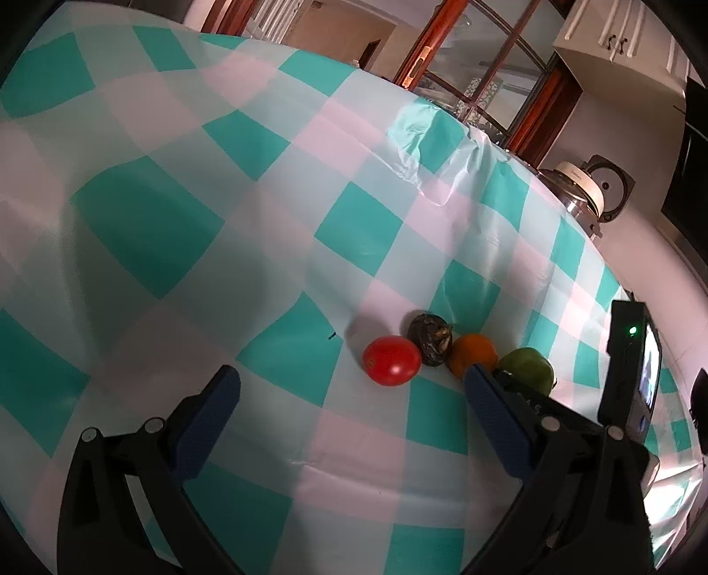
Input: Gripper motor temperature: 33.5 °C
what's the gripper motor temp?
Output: The gripper motor is at 33.5 °C.
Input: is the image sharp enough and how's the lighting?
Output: It's reasonably sharp with soft indoor light, a bit dim, with some glare on the shiny surface.
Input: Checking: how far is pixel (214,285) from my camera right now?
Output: Looking through the camera, pixel (214,285) is about 10.9 centimeters away.
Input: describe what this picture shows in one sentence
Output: A gripper's two fingers hover over a teal, white and pink checkered tablecloth with a row of four round fruit-like items on it, in an indoor room.
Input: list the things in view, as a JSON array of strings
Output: ["red tomato", "dark wrinkled fruit", "orange fruit", "green fruit", "checkered tablecloth", "gripper fingers", "black device with green light", "wood-framed glass door", "white cabinet"]
